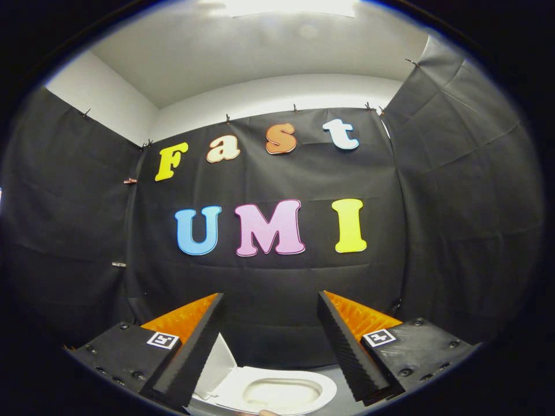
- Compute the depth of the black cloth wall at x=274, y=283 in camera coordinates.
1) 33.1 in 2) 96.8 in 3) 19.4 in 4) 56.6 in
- 1) 33.1 in
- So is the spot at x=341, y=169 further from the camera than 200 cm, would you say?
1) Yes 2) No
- 2) No
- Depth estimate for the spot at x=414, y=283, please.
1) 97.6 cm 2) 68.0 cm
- 2) 68.0 cm
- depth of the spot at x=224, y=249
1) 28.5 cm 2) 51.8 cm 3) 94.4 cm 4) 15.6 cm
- 3) 94.4 cm
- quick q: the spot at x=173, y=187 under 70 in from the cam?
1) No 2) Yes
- 2) Yes
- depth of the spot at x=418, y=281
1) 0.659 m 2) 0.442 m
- 1) 0.659 m
